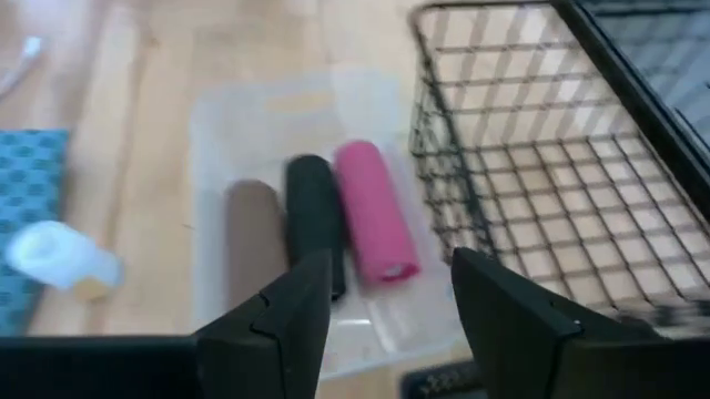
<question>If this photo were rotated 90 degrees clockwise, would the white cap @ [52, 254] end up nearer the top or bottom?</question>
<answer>top</answer>
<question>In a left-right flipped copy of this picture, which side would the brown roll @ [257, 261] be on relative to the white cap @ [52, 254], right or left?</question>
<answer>left</answer>
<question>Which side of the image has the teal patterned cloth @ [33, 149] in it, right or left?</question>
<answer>left</answer>
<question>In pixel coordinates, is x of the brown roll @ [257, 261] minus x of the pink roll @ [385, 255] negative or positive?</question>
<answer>negative</answer>
